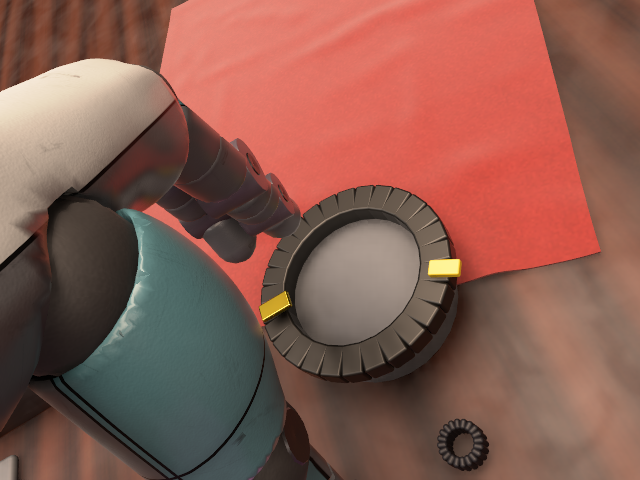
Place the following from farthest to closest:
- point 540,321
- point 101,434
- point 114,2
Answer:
point 114,2 → point 540,321 → point 101,434

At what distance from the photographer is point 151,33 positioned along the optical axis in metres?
0.631

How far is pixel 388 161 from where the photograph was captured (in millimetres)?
383

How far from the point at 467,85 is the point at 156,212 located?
0.852 ft

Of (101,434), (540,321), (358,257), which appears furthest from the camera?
(358,257)

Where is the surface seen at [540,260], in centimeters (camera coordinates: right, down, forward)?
(11.3, 1.1, 30.1)

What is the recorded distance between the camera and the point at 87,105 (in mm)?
112

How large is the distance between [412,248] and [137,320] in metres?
0.225

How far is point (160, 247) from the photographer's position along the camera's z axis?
99 mm

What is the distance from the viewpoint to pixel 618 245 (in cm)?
28.7

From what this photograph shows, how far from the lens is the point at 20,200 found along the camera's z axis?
0.086 metres

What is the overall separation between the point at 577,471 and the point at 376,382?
10.4cm

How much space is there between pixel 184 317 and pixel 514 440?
21.8 centimetres

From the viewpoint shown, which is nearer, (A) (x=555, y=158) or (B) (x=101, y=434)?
(B) (x=101, y=434)

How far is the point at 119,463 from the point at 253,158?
10.14 inches

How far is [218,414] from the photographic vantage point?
10.5cm

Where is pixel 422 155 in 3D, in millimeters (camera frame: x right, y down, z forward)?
(65, -53, 371)

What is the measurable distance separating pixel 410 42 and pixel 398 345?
0.815 ft

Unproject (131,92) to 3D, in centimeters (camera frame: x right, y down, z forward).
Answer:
(-4.1, -3.2, 12.9)

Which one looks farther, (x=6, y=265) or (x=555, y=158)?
(x=555, y=158)

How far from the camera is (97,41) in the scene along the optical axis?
2.256ft

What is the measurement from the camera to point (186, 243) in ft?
0.350

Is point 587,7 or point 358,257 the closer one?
point 358,257
